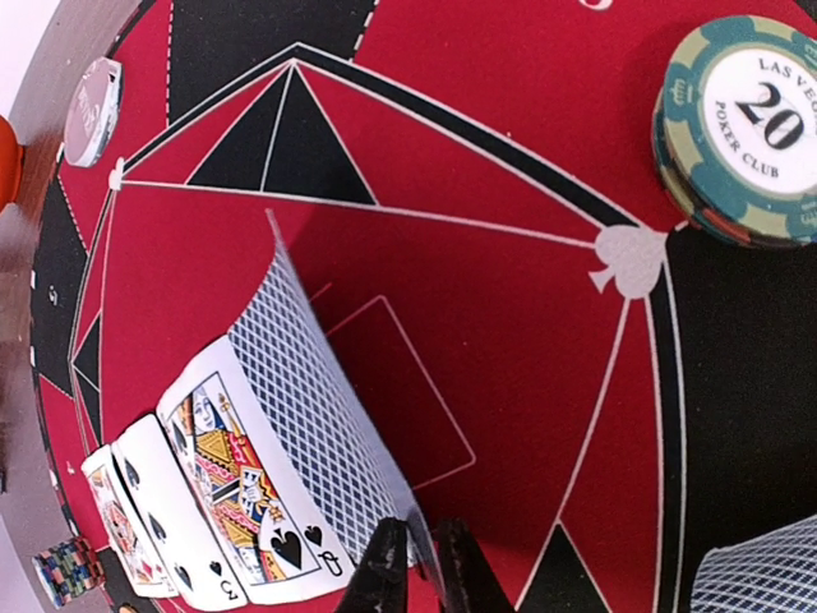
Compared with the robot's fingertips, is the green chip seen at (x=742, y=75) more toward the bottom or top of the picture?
Top
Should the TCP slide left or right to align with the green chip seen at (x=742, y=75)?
Right
